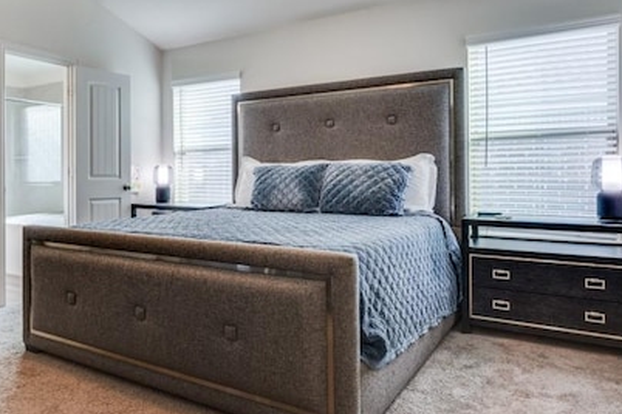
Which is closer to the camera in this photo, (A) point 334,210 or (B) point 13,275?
(A) point 334,210

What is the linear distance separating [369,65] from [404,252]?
7.24 ft

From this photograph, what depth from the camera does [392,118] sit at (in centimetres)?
392

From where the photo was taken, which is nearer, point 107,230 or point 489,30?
point 107,230

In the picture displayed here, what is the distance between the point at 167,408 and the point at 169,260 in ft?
2.12

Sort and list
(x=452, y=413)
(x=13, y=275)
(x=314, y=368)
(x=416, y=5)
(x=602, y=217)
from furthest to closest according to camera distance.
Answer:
(x=13, y=275) > (x=416, y=5) > (x=602, y=217) > (x=452, y=413) > (x=314, y=368)

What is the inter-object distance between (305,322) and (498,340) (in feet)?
6.03

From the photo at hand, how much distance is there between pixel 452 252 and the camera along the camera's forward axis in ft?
10.9

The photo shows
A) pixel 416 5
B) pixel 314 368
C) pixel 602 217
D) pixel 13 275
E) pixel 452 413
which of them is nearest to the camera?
pixel 314 368

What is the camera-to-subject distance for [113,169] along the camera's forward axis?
14.7 ft

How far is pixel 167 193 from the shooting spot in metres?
4.75

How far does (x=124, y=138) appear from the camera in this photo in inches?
180

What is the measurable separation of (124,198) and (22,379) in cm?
255

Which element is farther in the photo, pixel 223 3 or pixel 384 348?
pixel 223 3

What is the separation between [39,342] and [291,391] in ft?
5.27

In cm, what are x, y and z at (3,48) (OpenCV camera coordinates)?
(-241, -124, 340)

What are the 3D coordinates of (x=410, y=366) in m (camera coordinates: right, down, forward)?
(0.46, 0.76, 2.45)

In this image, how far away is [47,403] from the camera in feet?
6.82

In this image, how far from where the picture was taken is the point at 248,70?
184 inches

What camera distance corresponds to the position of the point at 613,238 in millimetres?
3562

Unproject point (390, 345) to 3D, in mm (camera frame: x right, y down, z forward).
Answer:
(309, 555, 2042)

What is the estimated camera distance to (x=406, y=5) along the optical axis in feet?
13.0

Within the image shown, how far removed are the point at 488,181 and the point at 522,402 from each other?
1822mm
